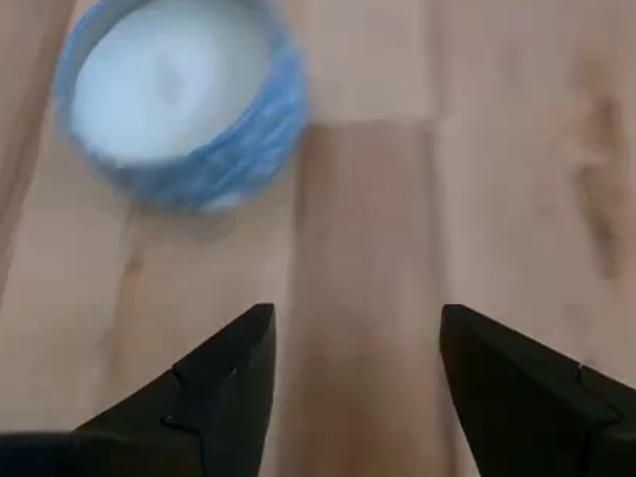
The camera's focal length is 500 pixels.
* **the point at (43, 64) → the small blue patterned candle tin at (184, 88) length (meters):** 0.095
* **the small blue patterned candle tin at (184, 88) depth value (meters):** 0.125
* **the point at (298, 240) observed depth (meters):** 0.145
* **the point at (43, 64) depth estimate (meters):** 0.185
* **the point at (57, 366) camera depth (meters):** 0.146
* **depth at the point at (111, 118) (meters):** 0.126
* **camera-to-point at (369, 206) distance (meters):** 0.144
